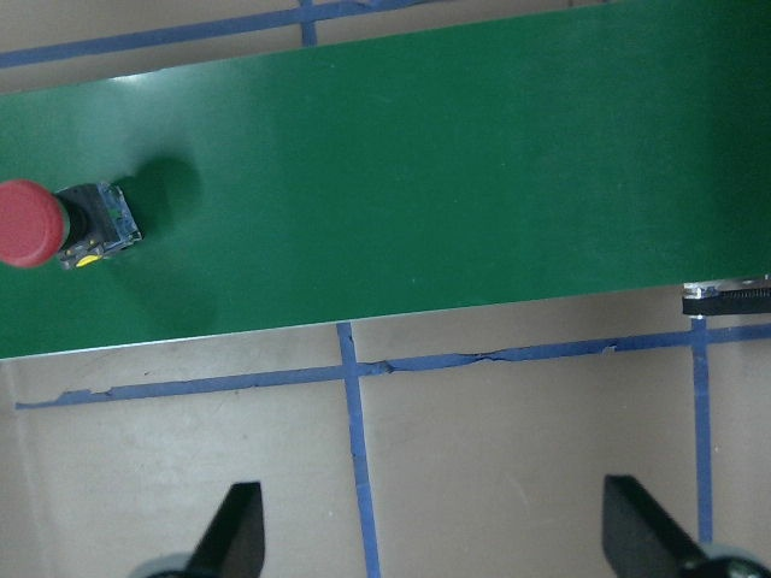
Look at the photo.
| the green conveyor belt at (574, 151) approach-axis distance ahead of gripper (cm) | 14.9 |
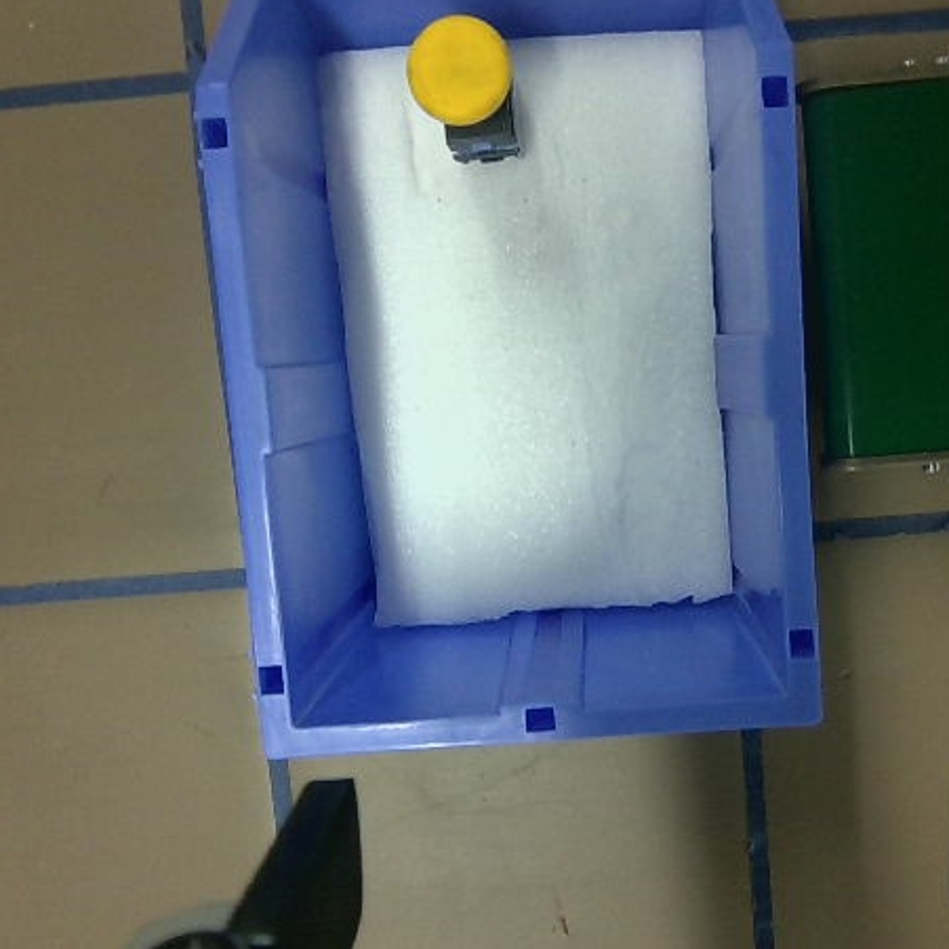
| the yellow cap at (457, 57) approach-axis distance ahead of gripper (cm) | 21.1 |
